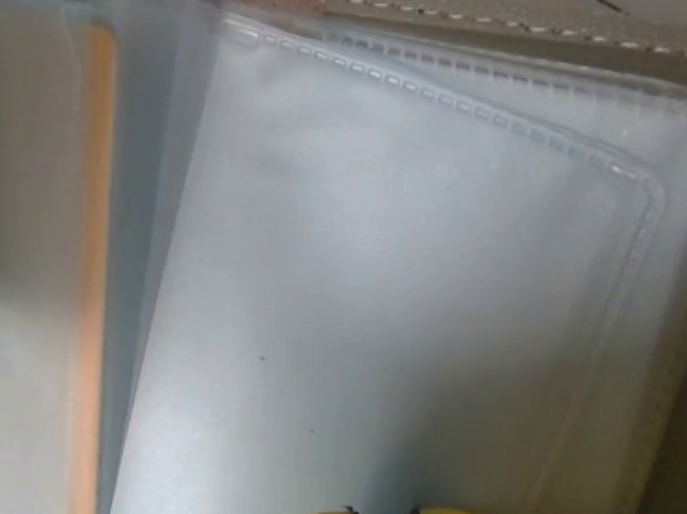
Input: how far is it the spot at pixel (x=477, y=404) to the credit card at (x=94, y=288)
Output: approx 0.057 m
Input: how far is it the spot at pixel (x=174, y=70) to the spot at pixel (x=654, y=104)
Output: approx 0.058 m
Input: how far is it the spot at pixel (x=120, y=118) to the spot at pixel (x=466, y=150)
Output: approx 0.048 m
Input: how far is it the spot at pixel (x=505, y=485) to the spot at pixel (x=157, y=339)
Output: approx 0.051 m
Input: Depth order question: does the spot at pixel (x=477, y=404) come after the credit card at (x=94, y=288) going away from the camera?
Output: No.
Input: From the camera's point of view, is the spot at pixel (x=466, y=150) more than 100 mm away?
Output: No.
